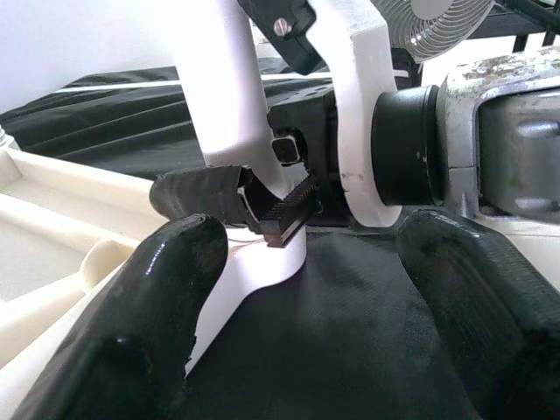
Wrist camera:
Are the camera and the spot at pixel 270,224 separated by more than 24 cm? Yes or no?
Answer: no
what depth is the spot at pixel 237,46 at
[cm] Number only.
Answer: 13.9
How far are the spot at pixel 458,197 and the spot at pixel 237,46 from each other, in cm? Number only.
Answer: 9.8
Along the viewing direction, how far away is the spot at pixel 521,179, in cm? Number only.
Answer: 8.8
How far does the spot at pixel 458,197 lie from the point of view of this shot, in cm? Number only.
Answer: 10.6
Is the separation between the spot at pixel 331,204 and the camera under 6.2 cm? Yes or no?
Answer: no
